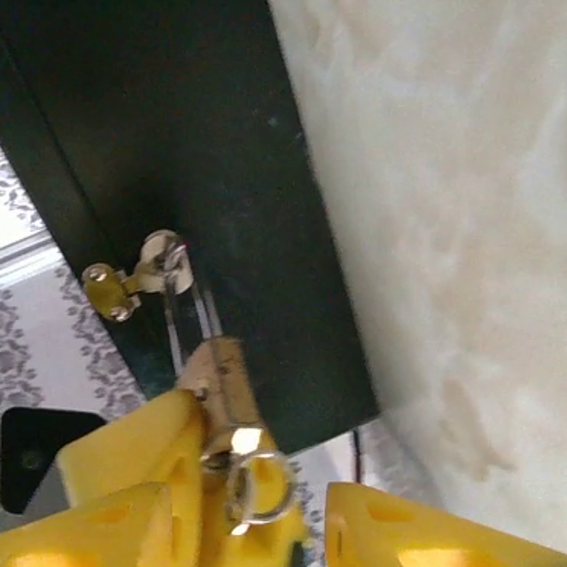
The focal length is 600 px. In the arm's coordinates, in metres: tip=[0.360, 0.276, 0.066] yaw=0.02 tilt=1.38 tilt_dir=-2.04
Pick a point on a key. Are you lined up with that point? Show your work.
Key: at (243, 444)
Going straight down, the gripper lands at: (566, 372)
Error right in the picture ≈ -0.003 m
Error up in the picture ≈ -0.040 m
Picture right, in the arm's axes = (cos(yaw), sin(yaw)) = (cos(0.02), sin(0.02)) = (1.000, 0.020)
Picture up, in the arm's axes = (-sin(yaw), cos(yaw)) = (-0.020, 1.000)
Move = error right · picture right + error up · picture up = -0.003 · (1.000, 0.020) + (-0.040) · (-0.020, 1.000) = (-0.002, -0.040) m
Goal = tip + move = (0.360, 0.276) + (-0.002, -0.040) = (0.358, 0.236) m
Distance to move = √((-0.002)² + (-0.040)²) = 0.040 m
Lined up (within 0.02 m)? 0.040 ≥ 0.02, so no
